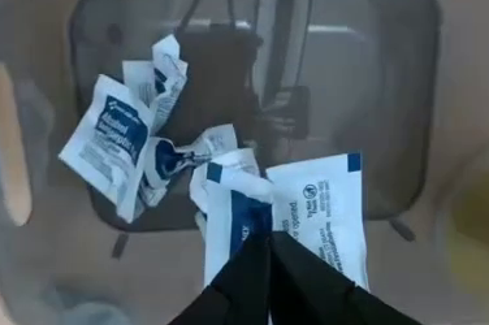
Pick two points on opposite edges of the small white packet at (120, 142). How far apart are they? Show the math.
True span ≈ 4.3 cm
Edges: (96, 189), (141, 102)
Span in the image = sqrt((141 - 96)^2 + (189 - 102)^2) = 98 px
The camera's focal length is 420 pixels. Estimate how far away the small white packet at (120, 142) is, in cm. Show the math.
Depth = focal length * true span / span in the image = 420 * 4.3 / 98 = 18.4 cm
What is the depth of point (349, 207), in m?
0.112
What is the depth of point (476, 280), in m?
0.178
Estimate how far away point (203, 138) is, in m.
0.201
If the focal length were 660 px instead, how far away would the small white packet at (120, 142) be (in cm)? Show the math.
Depth = focal length * true span / span in the image = 660 * 4.3 / 98 = 29.0 cm
